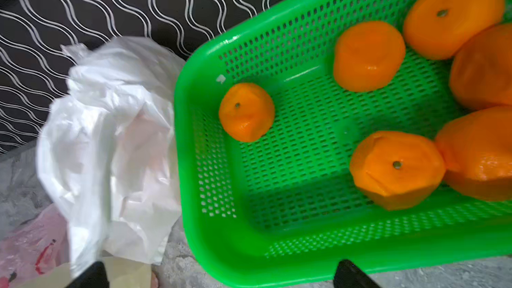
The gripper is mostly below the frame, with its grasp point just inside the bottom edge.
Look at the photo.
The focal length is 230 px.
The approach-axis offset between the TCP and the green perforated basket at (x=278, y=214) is sixteen centimetres.
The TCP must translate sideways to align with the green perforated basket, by seven centimetres to the right.
